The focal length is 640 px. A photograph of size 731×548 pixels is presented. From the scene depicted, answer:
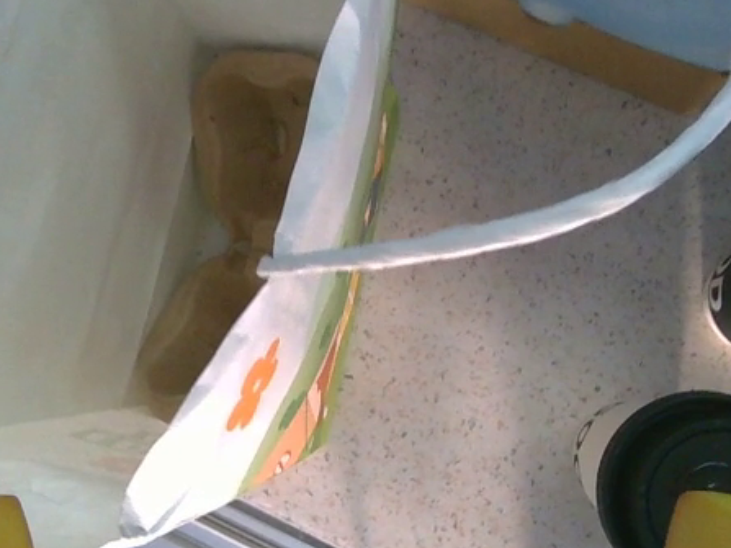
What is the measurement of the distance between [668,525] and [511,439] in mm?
131

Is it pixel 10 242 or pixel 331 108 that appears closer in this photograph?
pixel 331 108

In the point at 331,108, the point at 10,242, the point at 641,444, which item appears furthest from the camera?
the point at 641,444

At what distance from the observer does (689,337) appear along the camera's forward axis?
385mm

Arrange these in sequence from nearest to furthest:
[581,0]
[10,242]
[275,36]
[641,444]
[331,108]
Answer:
[331,108] < [10,242] < [641,444] < [275,36] < [581,0]

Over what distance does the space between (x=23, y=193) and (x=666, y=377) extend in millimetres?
352

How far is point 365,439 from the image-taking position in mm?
389

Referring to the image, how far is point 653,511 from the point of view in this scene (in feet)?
0.848

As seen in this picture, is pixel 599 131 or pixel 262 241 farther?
pixel 599 131

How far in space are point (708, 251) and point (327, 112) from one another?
325 mm

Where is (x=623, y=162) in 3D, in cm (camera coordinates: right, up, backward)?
(15.8, 6.8, -39.9)

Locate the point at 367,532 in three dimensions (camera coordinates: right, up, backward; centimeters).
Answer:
(0.1, -15.6, -38.2)

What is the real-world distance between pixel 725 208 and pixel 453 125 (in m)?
0.170

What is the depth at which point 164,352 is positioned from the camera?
0.353 meters

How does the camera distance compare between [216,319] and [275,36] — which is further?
[216,319]

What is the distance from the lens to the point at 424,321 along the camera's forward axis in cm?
39.5

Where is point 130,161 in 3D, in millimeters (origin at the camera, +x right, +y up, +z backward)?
(-113, 54, -304)

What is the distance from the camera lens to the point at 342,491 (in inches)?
15.19

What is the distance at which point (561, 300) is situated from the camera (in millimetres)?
392

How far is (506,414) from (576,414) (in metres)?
0.041

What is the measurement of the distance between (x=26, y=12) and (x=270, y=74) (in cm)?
13.9

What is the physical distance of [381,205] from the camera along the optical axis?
40.4cm

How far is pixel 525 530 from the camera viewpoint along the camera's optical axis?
37.7cm
